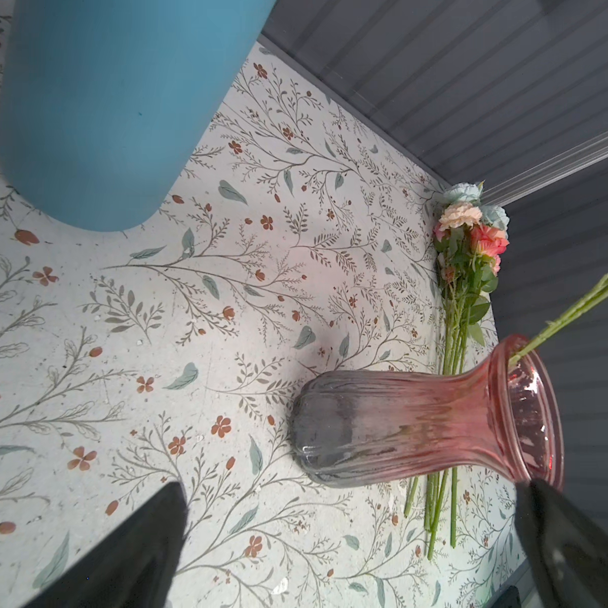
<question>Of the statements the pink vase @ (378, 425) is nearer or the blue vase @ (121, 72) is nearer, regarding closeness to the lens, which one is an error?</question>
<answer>the pink vase is nearer</answer>
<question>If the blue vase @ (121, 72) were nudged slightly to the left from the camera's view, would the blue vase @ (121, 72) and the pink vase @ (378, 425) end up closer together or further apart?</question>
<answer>further apart</answer>
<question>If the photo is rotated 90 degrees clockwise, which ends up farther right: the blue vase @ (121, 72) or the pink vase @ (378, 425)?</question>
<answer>the blue vase</answer>
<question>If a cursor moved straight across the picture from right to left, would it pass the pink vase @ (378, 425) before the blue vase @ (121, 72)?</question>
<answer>yes</answer>
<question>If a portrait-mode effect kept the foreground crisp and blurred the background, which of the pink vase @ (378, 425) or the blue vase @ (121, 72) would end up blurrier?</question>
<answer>the pink vase</answer>
